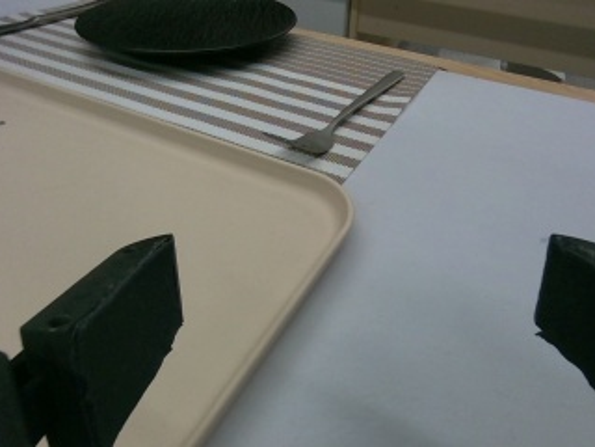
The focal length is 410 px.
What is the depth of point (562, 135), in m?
0.29
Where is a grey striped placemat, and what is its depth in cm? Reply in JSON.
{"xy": [238, 95], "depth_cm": 31.6}
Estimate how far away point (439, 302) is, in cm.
17.5
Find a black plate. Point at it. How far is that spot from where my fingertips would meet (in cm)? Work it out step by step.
Where the fingertips would meet: at (352, 246), depth ~ 11.2 cm
Black plate: at (134, 27), depth ~ 40.0 cm
Forward = object depth - fingertip depth = 40.0 - 11.2 = 28.8 cm
Right of the fingertips ~ -19.4 cm
Down from the fingertips ~ -20.1 cm
Distance = sqrt(forward**2 + right**2 + down**2) = sqrt(28.8**2 + (-19.4)**2 + (-20.1)**2) = 40.1 cm
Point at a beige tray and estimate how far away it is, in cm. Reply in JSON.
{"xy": [82, 177], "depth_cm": 22.6}
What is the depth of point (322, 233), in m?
0.20
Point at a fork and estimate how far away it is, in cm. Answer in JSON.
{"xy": [315, 144], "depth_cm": 26.6}
